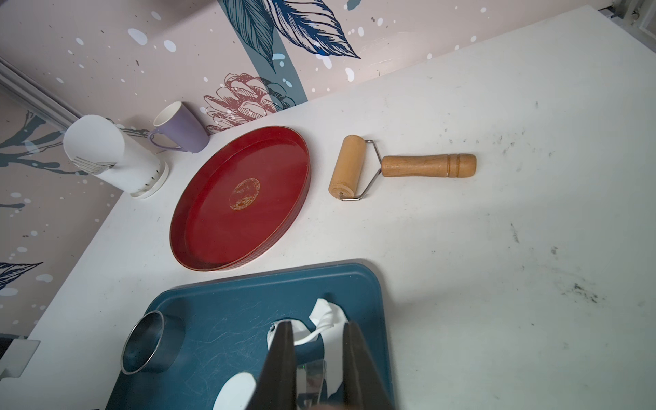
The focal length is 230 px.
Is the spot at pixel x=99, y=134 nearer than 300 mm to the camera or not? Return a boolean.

False

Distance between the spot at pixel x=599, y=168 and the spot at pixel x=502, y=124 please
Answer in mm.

112 mm.

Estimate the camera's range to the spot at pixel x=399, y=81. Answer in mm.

462 mm.

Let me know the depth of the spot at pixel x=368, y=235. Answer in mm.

310 mm.

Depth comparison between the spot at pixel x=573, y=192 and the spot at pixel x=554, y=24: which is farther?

The spot at pixel x=554, y=24.

